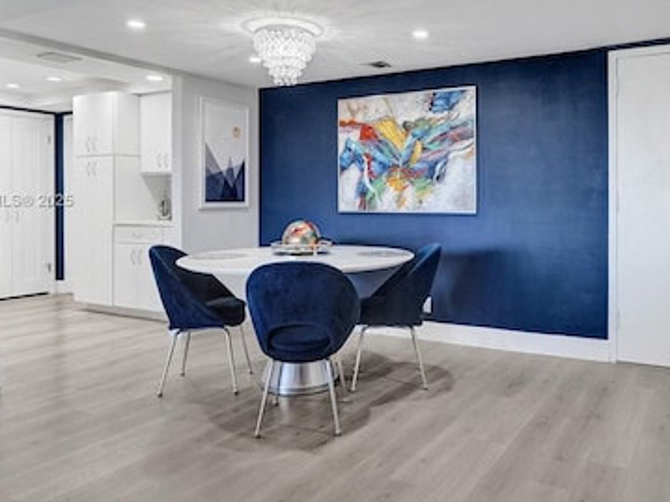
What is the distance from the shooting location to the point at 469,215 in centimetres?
448

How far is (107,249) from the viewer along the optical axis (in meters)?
6.32

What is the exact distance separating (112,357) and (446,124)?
3.09 m

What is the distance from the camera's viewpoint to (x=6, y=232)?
762 centimetres

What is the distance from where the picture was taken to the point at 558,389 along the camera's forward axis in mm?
3378

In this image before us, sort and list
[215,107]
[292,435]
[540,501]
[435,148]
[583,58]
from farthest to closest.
1. [215,107]
2. [435,148]
3. [583,58]
4. [292,435]
5. [540,501]

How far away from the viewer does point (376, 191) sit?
502cm

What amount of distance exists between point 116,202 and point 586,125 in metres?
4.69

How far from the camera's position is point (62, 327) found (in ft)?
19.0

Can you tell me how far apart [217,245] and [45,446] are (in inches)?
113

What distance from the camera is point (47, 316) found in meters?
6.39

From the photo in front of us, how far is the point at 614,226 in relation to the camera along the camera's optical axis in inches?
148

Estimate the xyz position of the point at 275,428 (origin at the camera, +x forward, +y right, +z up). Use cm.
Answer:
(306, -28, -88)

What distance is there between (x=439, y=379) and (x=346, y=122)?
256 centimetres

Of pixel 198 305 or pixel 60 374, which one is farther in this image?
pixel 60 374

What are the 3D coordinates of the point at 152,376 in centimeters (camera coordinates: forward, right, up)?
(407, -116, -80)

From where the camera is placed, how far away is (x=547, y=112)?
4.02 m

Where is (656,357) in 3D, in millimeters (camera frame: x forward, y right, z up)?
(3671, 2208, -737)

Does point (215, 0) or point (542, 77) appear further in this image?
point (542, 77)

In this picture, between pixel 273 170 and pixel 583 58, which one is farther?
pixel 273 170

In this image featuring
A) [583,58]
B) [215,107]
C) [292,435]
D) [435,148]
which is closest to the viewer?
[292,435]

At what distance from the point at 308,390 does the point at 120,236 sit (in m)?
3.45

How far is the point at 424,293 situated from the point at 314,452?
1.20 m
